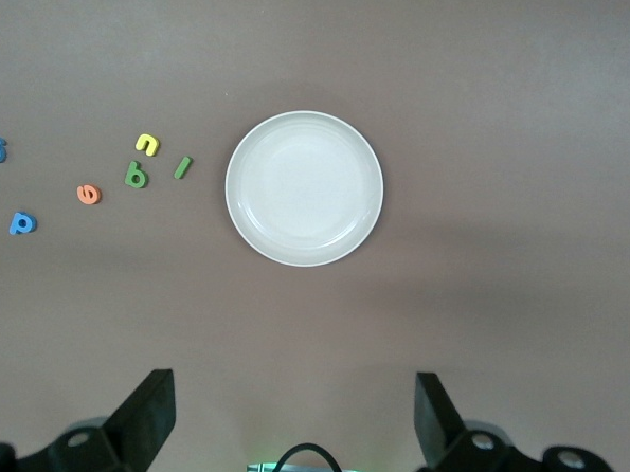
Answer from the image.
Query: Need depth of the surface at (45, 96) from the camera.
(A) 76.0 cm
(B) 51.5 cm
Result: (B) 51.5 cm
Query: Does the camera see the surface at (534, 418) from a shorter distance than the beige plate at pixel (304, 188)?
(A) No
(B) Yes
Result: (A) No
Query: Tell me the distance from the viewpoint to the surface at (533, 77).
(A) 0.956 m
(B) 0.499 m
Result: (B) 0.499 m
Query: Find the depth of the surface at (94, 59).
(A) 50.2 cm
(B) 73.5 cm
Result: (A) 50.2 cm
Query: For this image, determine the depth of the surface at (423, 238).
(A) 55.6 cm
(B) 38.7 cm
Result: (A) 55.6 cm
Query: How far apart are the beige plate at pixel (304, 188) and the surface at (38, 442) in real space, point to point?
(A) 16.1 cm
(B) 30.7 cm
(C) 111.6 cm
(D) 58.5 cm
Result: (D) 58.5 cm
